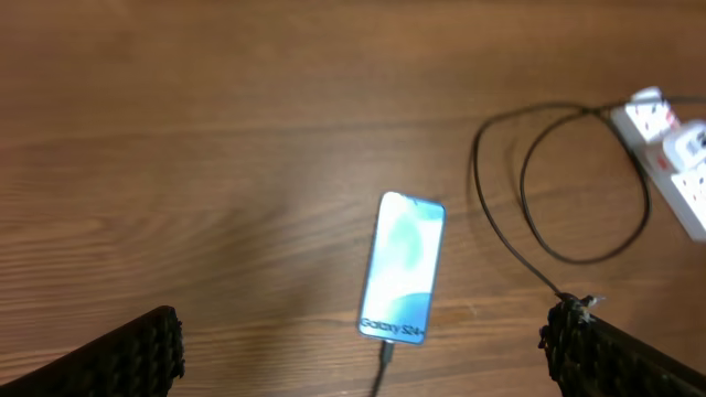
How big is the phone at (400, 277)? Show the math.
True span ≈ 15.8 cm
Endpoints: (390, 339), (415, 197)
Apparent span = √((415 - 390)² + (339 - 197)²) = 144 px
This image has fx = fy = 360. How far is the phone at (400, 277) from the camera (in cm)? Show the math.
Depth = focal length · true span / apparent span = 360 · 15.8 / 144 = 39.5 cm
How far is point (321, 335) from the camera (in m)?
0.38
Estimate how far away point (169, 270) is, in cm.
36.8
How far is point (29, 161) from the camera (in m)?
0.36
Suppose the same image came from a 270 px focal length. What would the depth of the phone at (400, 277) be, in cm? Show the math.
Depth = focal length · true span / apparent span = 270 · 15.8 / 144 = 29.6 cm
